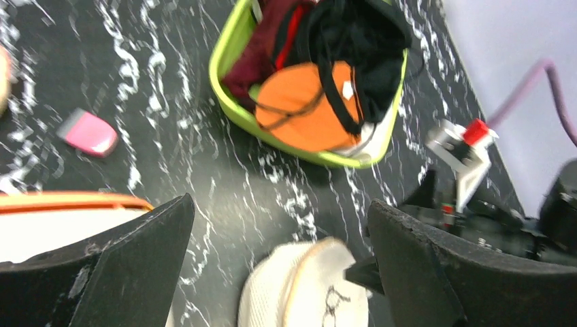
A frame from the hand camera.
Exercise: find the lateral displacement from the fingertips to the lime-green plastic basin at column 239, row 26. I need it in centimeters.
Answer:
6.5 centimeters to the left
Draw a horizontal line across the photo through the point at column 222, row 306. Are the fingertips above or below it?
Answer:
above
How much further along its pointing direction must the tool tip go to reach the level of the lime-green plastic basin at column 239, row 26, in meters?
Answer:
0.351 meters
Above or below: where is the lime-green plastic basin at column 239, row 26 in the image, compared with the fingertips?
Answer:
above
